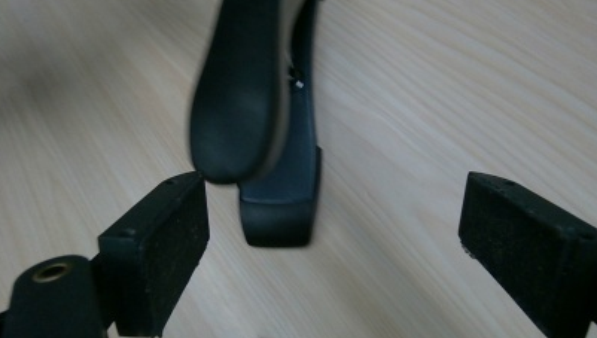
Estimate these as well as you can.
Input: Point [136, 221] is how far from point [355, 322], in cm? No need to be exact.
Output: 14
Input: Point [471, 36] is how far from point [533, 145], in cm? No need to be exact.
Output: 9
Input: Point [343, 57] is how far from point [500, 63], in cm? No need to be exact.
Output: 11
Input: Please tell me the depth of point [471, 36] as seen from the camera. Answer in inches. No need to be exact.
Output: 9
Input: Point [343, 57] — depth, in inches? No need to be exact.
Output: 9
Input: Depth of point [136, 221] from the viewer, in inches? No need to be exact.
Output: 3
